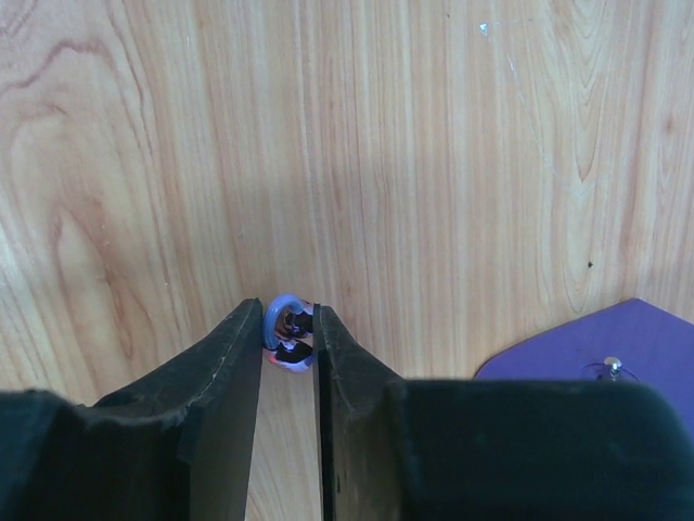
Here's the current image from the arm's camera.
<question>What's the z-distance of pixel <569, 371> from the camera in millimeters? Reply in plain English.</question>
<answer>Pixel <569, 371> lies at roughly 192 mm from the camera.</answer>
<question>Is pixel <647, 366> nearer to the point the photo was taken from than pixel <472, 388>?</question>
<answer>No.</answer>
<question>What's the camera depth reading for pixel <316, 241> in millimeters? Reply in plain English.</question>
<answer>Pixel <316, 241> lies at roughly 156 mm from the camera.</answer>
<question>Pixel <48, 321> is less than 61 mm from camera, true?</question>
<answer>No.</answer>
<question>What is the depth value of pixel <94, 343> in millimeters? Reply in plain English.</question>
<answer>From the lens, pixel <94, 343> is about 132 mm away.</answer>
